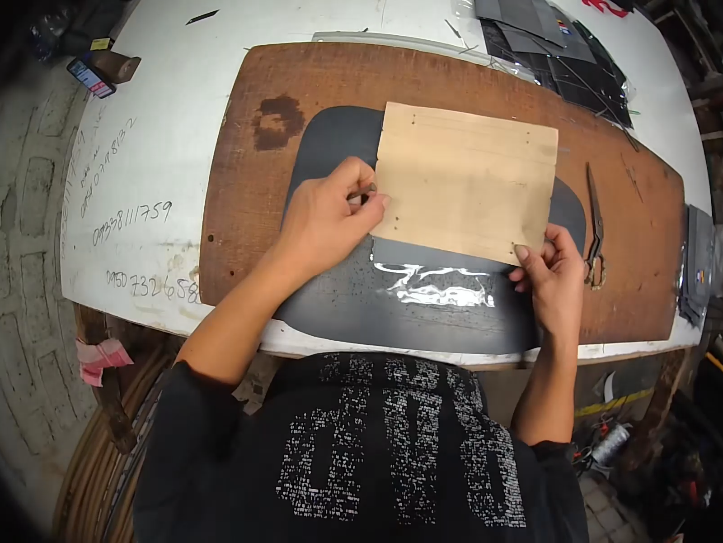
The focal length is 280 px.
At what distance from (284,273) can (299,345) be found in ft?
0.47

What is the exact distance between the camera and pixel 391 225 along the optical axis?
313 mm

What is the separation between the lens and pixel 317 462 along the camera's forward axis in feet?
0.56

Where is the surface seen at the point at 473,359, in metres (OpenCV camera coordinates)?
(0.156, 0.124, 0.355)

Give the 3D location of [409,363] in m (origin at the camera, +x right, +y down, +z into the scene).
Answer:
(0.058, 0.111, 0.322)

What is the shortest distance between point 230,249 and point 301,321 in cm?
13.1

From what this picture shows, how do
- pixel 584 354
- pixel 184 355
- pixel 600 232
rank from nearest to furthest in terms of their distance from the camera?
pixel 184 355 → pixel 600 232 → pixel 584 354

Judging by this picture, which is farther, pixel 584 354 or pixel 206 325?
pixel 584 354

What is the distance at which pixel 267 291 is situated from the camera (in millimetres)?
262

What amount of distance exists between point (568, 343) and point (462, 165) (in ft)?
0.78

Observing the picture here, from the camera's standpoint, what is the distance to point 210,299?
0.34 meters

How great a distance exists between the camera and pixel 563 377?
0.25m

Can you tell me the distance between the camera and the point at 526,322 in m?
0.33

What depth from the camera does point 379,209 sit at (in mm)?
264

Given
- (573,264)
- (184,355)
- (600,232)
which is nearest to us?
(573,264)

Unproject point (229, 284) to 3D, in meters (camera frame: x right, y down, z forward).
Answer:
(-0.174, 0.016, 0.337)

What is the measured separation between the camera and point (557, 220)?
0.34 meters

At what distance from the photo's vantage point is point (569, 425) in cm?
25.7

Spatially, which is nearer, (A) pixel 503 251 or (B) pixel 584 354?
(A) pixel 503 251

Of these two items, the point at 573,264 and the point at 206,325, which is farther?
the point at 206,325

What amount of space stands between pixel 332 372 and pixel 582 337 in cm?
38.1

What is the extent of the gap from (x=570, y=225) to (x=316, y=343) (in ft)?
1.34

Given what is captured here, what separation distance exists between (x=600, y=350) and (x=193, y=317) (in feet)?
2.21
